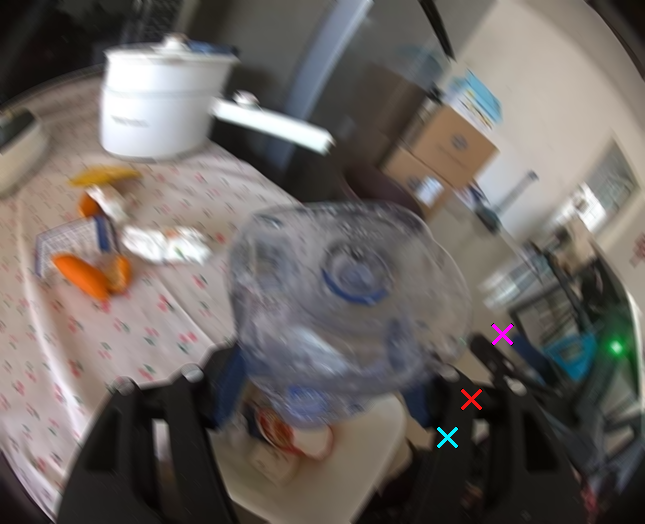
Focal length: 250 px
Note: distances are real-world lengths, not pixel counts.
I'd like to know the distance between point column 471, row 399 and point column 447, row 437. 19 millimetres
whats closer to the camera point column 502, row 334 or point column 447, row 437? Point column 447, row 437
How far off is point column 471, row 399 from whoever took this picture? 60 millimetres
